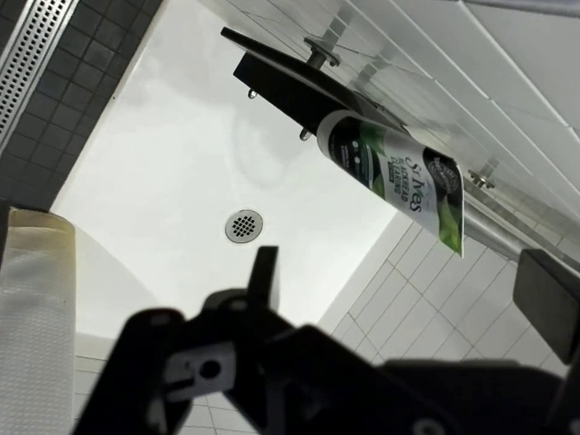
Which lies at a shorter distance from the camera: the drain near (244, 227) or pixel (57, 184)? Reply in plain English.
Looks like pixel (57, 184).
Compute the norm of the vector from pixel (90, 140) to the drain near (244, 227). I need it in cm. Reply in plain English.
I get 49.1 cm.
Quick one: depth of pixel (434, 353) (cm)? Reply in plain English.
Roughly 123.7 cm.
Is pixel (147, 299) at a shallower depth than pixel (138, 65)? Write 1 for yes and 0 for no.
0
